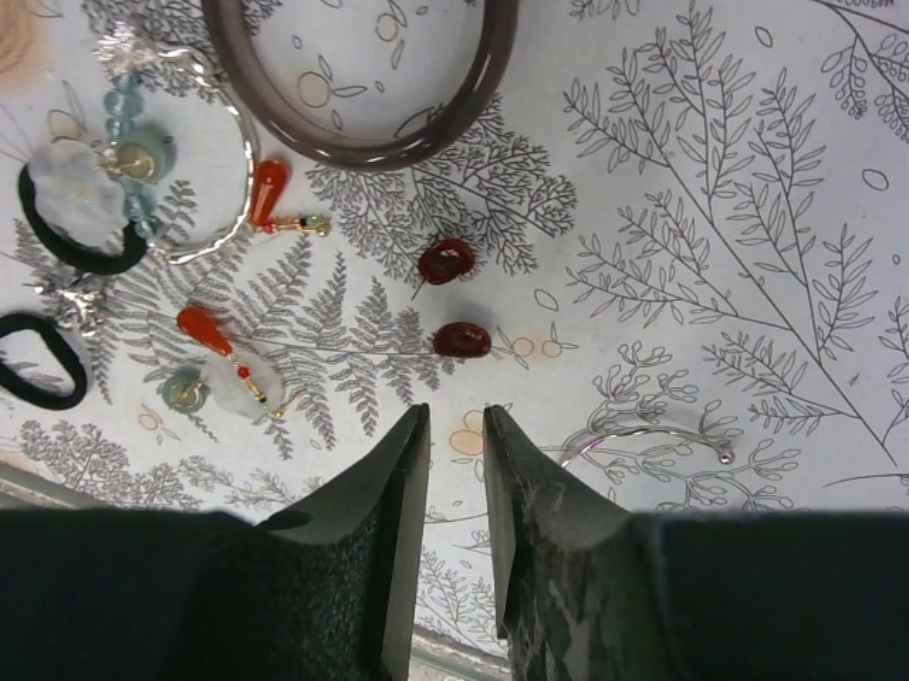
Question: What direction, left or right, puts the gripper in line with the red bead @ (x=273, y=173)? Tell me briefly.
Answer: Left, no doubt.

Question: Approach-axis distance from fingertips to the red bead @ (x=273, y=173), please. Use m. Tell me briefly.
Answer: 0.056 m ahead.

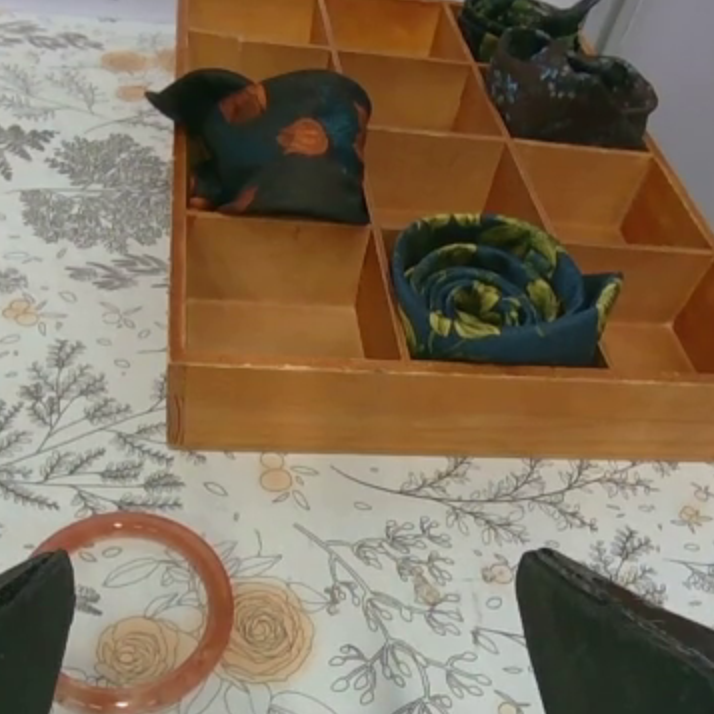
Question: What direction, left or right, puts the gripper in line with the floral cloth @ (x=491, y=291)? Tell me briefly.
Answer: Right, no doubt.

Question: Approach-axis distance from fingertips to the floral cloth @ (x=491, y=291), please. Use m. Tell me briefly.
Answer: 0.194 m ahead.

